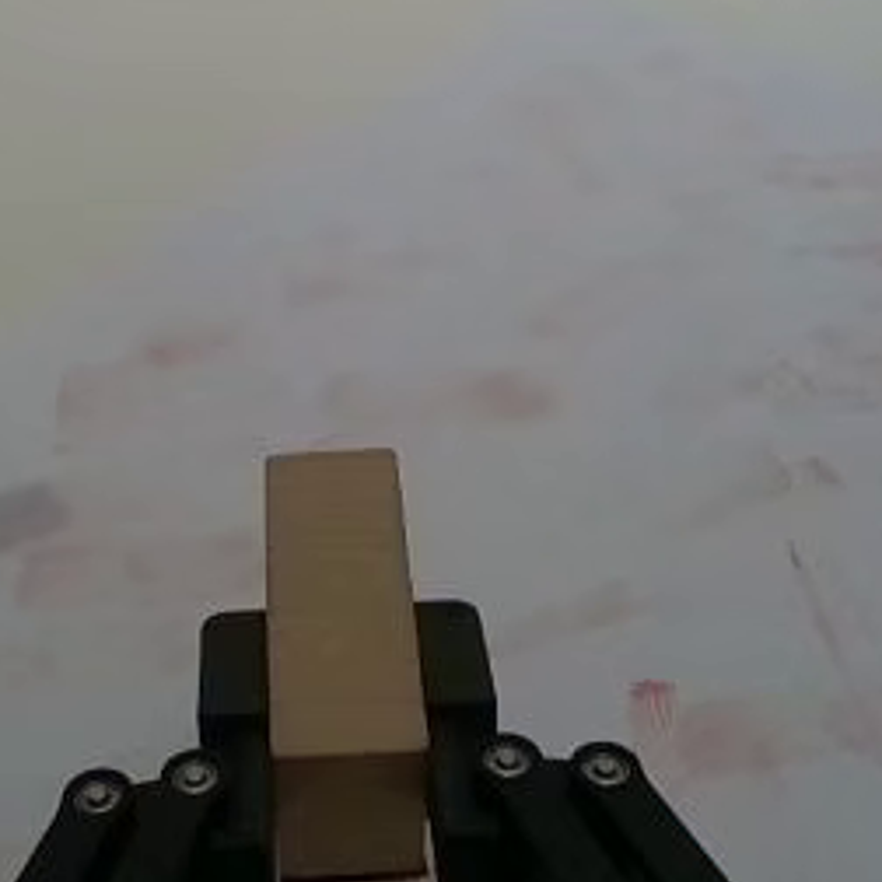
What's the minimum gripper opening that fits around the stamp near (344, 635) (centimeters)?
around 1.8cm
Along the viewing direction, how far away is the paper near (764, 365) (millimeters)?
around 268mm
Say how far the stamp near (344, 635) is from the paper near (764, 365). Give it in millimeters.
around 135mm
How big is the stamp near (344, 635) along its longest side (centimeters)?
around 5.3cm
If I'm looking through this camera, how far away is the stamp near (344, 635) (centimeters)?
around 16.7cm
